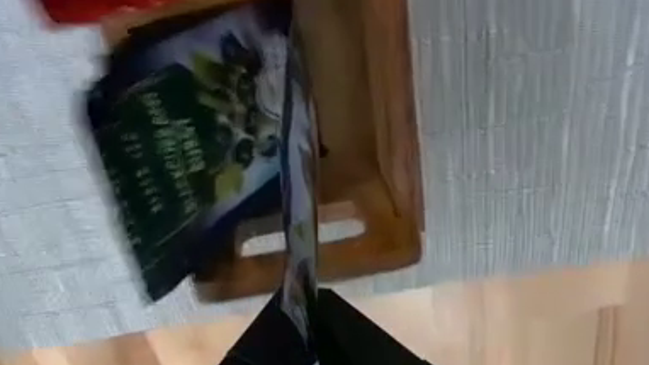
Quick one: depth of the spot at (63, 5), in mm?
116 mm.
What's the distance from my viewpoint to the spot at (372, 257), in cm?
16.3 cm.
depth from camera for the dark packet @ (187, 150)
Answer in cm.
14.3 cm.
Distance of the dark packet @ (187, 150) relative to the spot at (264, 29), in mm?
38 mm.
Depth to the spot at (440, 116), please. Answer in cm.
21.2 cm.
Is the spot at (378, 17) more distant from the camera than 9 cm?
Yes.
